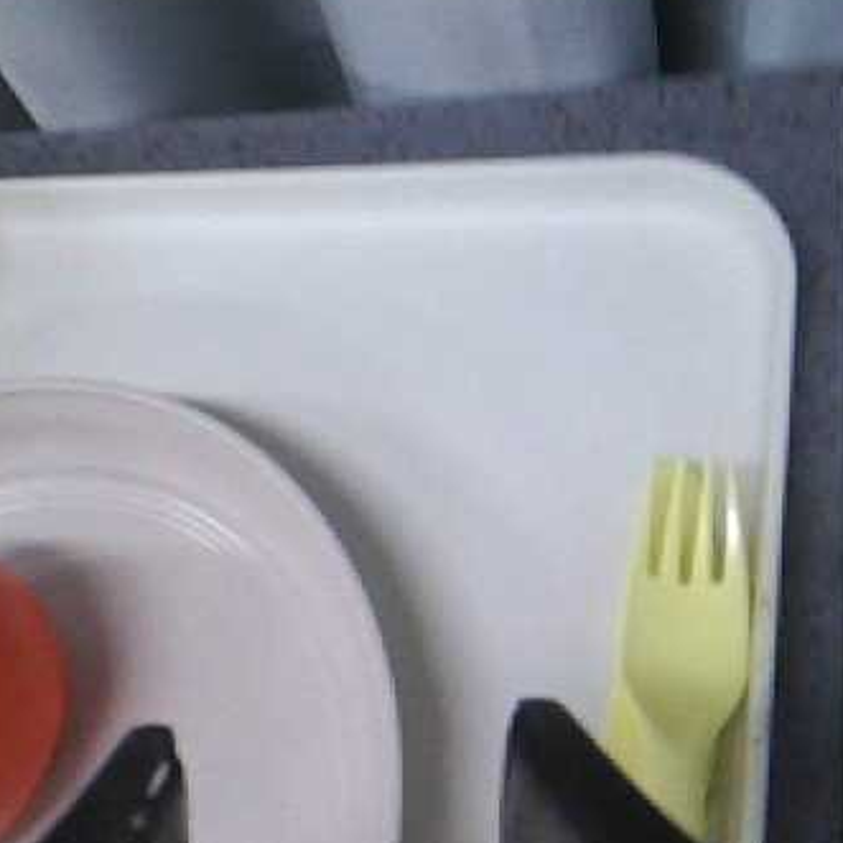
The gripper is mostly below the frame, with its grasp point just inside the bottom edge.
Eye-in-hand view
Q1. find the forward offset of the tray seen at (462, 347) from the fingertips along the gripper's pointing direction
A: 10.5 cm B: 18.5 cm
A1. B

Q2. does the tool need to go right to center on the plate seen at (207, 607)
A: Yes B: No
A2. B

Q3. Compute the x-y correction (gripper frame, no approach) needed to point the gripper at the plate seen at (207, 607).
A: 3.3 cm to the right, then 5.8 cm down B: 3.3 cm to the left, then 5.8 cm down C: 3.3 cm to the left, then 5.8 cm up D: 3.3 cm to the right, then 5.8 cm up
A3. B

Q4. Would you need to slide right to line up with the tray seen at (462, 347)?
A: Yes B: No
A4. A

